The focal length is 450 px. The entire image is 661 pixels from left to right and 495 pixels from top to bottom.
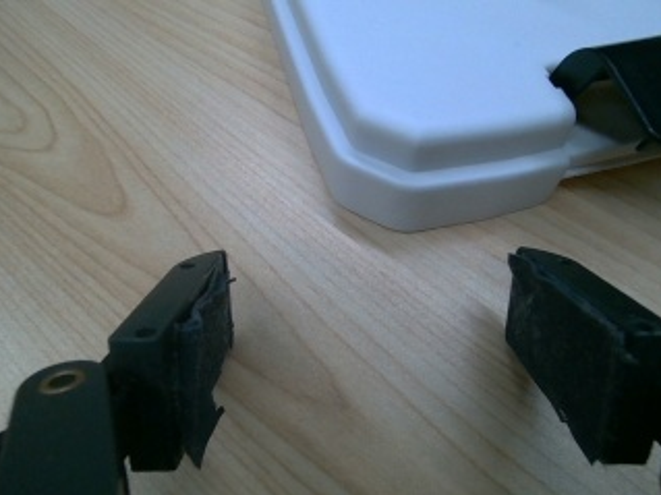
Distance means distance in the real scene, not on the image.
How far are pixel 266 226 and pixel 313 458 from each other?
62mm

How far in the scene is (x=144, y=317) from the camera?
0.07 meters

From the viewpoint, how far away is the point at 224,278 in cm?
8.6

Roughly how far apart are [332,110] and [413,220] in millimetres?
37

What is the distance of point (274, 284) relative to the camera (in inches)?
4.69

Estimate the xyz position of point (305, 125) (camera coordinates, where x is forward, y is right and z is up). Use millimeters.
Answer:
(140, -8, 38)

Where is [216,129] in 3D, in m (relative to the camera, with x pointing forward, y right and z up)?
(0.146, -0.037, 0.038)

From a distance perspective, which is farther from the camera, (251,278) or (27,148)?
(27,148)

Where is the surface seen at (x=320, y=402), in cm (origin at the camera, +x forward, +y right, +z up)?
(10.4, -0.2, -3.6)

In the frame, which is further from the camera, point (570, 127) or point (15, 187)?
point (15, 187)

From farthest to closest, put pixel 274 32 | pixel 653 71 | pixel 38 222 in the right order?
pixel 274 32
pixel 38 222
pixel 653 71

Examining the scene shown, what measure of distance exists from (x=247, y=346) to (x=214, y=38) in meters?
0.12

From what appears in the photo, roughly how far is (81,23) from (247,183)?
102mm

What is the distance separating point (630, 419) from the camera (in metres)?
0.06

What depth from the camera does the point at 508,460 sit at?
9.9 centimetres

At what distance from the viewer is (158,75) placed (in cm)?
15.7

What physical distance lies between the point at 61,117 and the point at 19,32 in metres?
0.05

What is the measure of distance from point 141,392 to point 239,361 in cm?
4.7

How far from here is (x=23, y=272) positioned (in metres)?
0.12

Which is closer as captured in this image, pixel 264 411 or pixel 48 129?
pixel 264 411

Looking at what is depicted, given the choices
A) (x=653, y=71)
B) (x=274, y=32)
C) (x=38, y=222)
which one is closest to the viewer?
(x=653, y=71)

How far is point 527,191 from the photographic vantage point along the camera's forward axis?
0.12m

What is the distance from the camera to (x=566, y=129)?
0.11m
